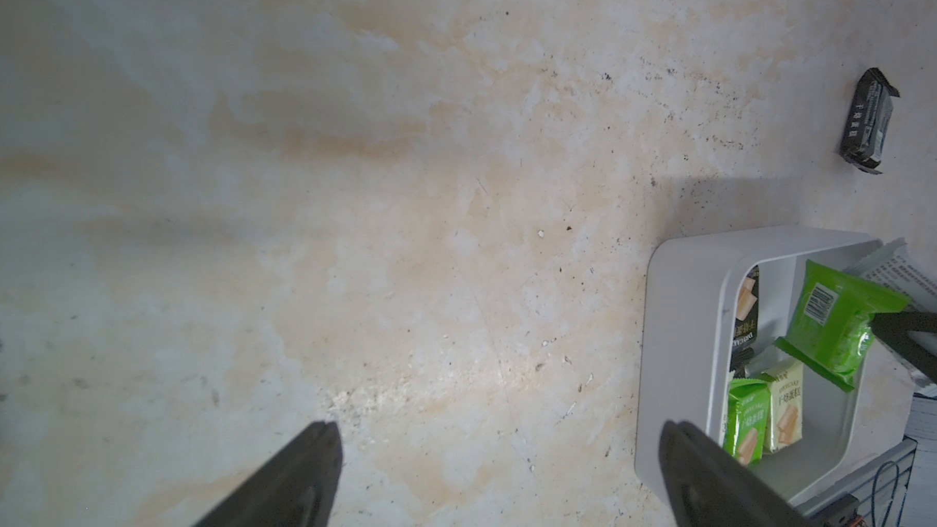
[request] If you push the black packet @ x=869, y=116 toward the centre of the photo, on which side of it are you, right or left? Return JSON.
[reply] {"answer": "right"}
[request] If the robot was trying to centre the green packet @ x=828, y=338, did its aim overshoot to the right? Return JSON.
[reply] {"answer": "no"}
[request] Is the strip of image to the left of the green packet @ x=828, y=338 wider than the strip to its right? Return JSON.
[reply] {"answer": "yes"}
